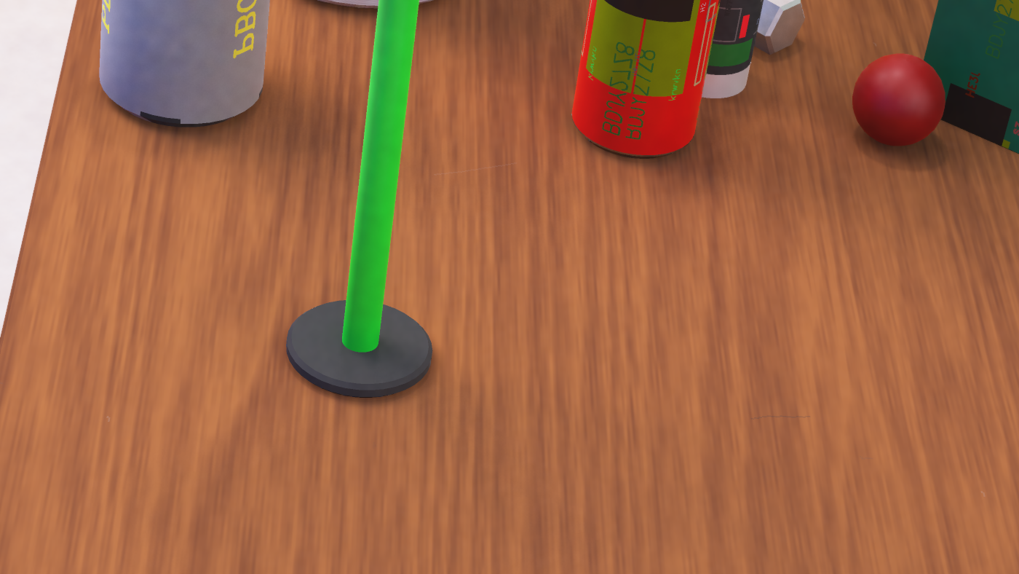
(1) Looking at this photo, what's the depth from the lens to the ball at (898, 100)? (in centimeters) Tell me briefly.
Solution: It's 142 cm away.
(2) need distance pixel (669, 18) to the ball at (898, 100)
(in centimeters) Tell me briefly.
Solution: My estimate is 14 cm.
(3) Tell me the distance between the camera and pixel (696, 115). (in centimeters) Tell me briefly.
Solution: It's roughly 142 cm from the lens.
